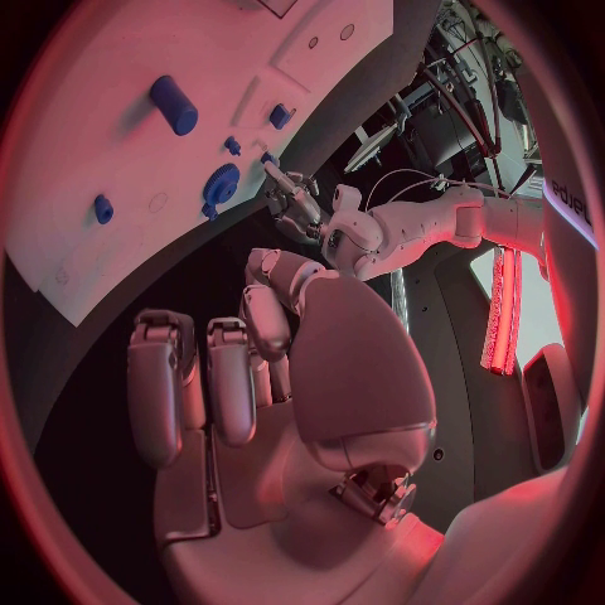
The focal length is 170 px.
**What's the depth to the point at (x=295, y=111) (millimetres)? Answer in JSON.**
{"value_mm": 192}

**Check whether the distance from the camera to the point at (x=251, y=143) exceeds 450 mm. Answer in JSON.**
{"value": false}

**How far do you reckon the point at (x=190, y=197) is from the point at (x=251, y=143) (millimetres)? Answer in JSON.**
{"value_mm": 105}

**I want to know how far the point at (x=202, y=136) is from the camera. In millimetres, please. Answer in JSON.**
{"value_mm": 124}

**At what distance from the camera does the point at (x=190, y=197) appear (millimetres)? Answer in JSON.**
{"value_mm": 185}

**Could you figure out which of the point at (x=255, y=201) and the point at (x=151, y=259) is farther away? Answer in JSON.**
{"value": "point at (x=255, y=201)"}

